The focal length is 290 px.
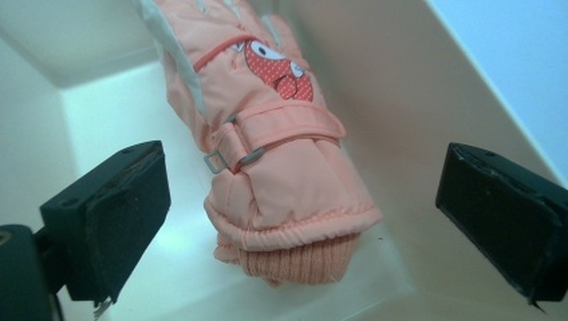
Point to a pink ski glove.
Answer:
[268, 153]

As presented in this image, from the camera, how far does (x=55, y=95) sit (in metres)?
0.241

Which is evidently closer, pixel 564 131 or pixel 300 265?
pixel 300 265

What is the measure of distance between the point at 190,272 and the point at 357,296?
0.396ft

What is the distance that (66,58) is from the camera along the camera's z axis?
243 millimetres

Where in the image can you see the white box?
[403,121]

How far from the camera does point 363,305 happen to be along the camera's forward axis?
20.8cm

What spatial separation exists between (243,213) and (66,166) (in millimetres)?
171

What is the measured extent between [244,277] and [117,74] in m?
0.204

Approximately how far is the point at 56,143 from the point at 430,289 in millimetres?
297

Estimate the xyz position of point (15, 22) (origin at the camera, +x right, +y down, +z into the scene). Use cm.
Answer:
(-20.0, -10.4, 21.6)

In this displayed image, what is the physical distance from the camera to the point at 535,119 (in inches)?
8.04

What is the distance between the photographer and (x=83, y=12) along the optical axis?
0.228 metres

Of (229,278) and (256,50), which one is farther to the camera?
(229,278)

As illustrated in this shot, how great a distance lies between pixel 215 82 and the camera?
0.154 metres

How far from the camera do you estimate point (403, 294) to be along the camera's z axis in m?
0.211

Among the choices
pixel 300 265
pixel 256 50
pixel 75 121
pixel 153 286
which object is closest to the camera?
pixel 300 265

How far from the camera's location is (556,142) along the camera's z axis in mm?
200

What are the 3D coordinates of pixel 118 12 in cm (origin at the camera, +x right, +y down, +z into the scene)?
(-13.6, -12.2, 23.7)
